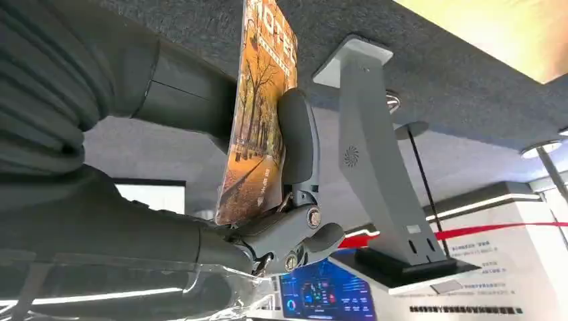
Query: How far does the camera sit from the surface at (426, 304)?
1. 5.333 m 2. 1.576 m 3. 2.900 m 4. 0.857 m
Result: 1.
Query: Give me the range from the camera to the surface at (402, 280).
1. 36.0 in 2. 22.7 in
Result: 1.
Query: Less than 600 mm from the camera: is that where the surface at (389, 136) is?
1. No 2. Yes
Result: 1.
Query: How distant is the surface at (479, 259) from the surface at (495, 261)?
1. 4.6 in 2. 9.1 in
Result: 2.
